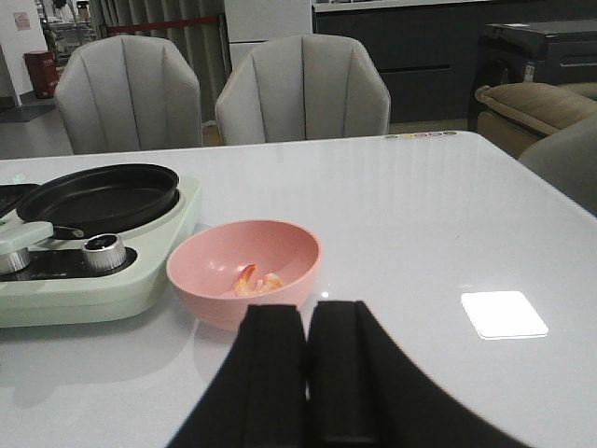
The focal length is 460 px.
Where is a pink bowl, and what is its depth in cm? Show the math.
Pixel: (203, 266)
Opposite edges: (178, 294), (318, 244)
Size in the image = √((318 − 178)² + (294 − 244)²) = 149 px
Real size ≈ 12.7 cm
Distance from the camera = focal length × real size ÷ size in the image = 460 × 12.7 ÷ 149 = 39.2 cm
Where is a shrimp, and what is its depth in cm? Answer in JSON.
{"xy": [270, 282], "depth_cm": 42.8}
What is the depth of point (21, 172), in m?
0.829
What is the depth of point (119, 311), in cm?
37.8
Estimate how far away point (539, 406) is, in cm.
30.8
